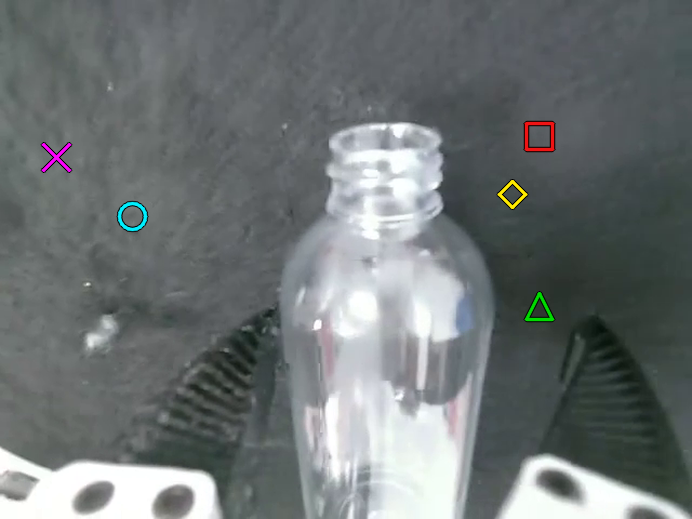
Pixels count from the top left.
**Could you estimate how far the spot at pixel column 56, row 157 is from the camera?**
11.1cm

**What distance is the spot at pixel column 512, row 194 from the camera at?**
10.8cm

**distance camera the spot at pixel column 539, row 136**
10.2cm

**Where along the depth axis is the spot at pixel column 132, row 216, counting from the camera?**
11.7cm

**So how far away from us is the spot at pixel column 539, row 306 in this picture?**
12.1cm

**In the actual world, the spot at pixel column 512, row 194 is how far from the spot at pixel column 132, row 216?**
8.8cm

